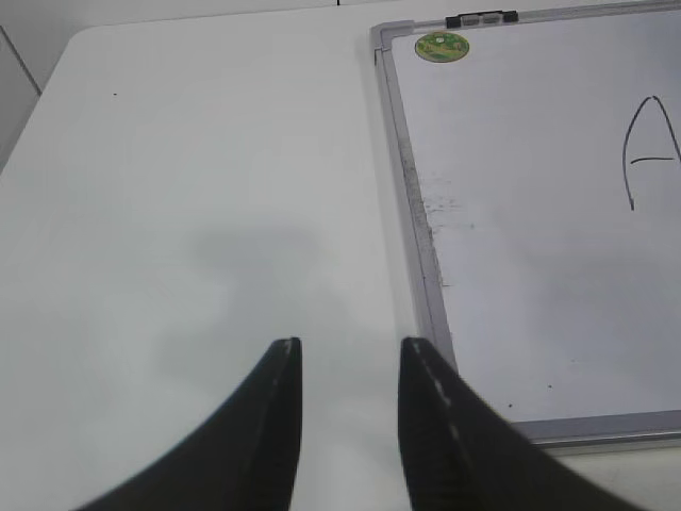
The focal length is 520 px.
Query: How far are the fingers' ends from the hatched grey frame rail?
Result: roughly 25.2 centimetres
